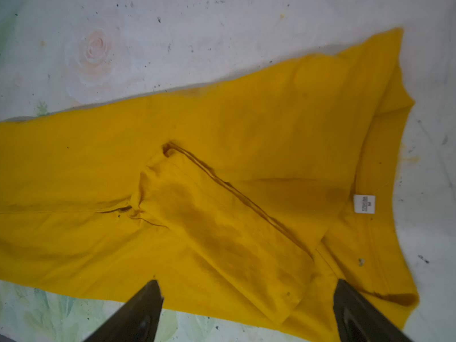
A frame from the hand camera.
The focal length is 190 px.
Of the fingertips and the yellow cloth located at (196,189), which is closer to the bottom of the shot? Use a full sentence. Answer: The fingertips are closer to the bottom edge than the yellow cloth located at (196,189).
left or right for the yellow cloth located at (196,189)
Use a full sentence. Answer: Compared with the jaws, the yellow cloth located at (196,189) is off to the left.
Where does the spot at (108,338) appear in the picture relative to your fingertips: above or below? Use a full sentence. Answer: The spot at (108,338) appears below the fingertips in the picture.
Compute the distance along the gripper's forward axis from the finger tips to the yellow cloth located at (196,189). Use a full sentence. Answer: Counting only the direction the gripper points, the yellow cloth located at (196,189) is ahead of the jaw tips by 89 mm.
